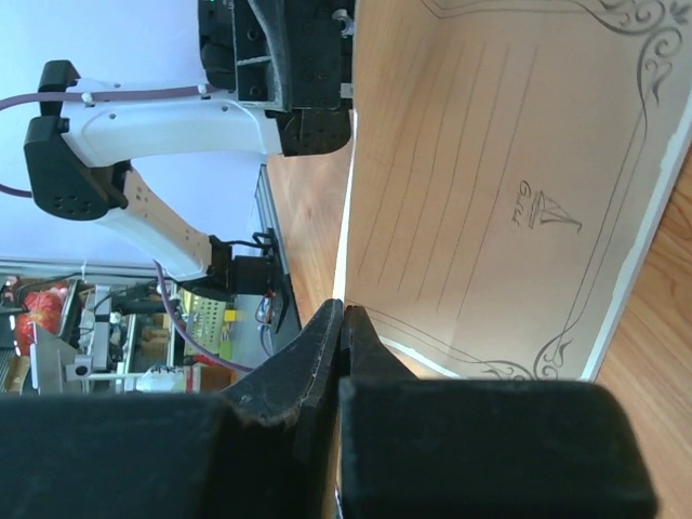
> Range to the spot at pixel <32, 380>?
Approx. 84.0 centimetres.
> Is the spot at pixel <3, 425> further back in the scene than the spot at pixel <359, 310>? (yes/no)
No.
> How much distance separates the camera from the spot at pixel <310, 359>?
Approx. 9.6 centimetres.
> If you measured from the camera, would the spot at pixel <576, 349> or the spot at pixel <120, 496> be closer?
The spot at pixel <120, 496>.
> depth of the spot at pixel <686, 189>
Approx. 15.9 centimetres.
